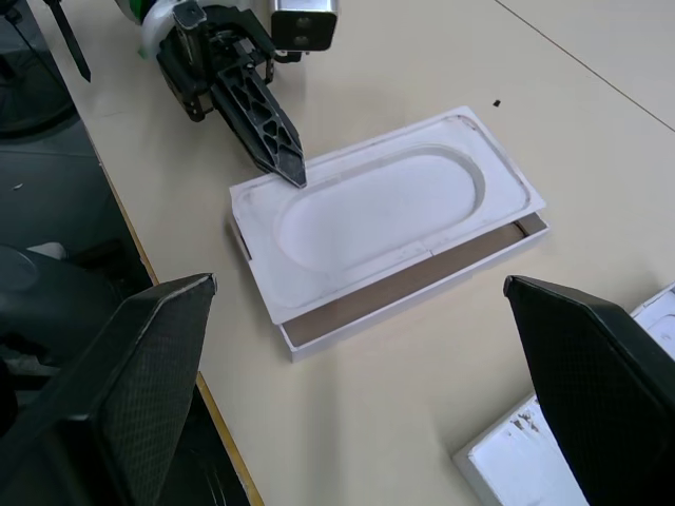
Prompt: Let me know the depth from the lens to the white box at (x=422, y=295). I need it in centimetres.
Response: 23.3 cm

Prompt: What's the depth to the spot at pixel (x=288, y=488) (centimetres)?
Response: 20.2 cm

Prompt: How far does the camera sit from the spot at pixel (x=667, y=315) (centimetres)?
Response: 23.5 cm

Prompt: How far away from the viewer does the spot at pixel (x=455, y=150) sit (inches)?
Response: 10.2 in

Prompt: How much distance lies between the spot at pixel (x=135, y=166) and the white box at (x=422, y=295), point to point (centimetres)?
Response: 21.6 cm

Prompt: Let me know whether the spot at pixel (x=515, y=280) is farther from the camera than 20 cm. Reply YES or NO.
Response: NO

